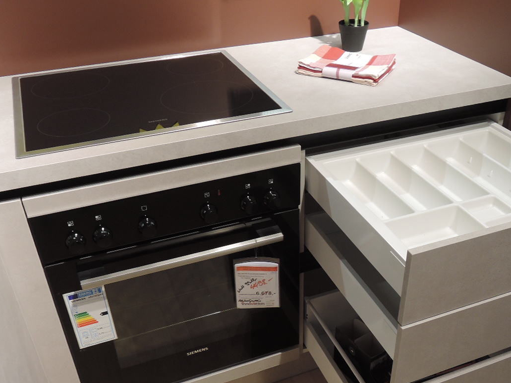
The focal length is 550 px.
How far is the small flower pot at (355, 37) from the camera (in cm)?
163.9
